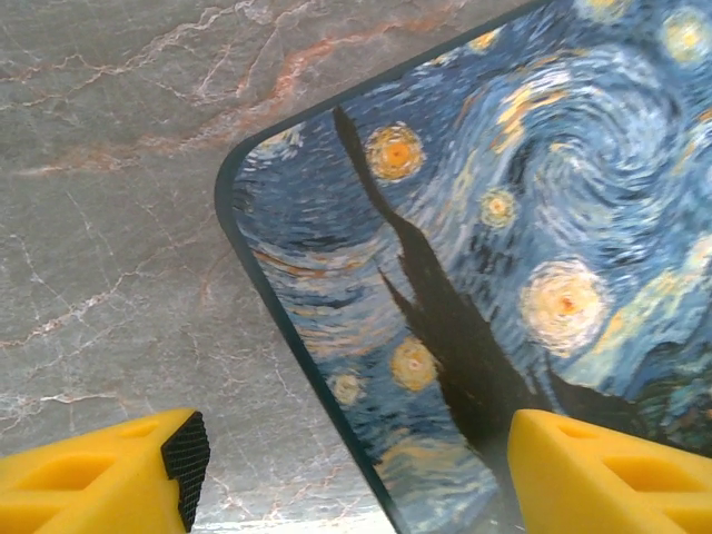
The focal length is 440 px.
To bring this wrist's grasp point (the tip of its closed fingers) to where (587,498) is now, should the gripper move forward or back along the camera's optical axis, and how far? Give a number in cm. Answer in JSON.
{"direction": "back", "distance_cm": 3.0}

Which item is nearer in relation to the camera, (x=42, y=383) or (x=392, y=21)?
(x=42, y=383)

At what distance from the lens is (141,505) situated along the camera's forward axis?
69 mm

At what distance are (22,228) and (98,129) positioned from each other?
0.04 metres

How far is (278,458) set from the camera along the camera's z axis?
0.543 ft

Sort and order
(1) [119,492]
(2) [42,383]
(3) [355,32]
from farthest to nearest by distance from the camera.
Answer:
(3) [355,32]
(2) [42,383]
(1) [119,492]

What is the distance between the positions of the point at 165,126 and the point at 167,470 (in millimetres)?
124

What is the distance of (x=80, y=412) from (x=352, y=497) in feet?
0.34

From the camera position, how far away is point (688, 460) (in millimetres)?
68

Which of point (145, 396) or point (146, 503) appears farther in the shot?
point (145, 396)

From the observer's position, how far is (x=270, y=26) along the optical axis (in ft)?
0.54

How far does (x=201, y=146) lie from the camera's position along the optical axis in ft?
0.53

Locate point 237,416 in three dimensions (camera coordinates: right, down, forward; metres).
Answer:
(-0.042, 0.055, 0.163)

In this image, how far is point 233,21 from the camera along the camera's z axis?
6.42 inches

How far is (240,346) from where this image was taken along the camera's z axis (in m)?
0.16

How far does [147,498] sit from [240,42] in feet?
0.51

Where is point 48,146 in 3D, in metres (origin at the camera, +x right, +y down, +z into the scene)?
(-0.105, -0.043, 0.151)

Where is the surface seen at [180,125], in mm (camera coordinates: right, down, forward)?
(-62, -52, 159)

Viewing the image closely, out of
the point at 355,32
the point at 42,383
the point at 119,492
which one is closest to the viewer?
the point at 119,492

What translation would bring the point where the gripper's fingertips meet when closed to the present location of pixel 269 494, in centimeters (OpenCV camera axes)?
(-3.2, 5.1, 7.1)

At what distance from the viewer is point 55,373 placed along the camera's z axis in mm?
151

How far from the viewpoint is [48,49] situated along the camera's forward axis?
0.497 ft

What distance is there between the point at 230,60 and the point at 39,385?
135 mm

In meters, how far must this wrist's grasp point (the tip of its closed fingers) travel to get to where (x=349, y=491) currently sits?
0.09

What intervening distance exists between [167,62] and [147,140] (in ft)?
0.10

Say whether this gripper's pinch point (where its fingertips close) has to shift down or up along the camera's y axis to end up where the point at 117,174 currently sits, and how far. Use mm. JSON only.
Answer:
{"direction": "up", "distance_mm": 68}
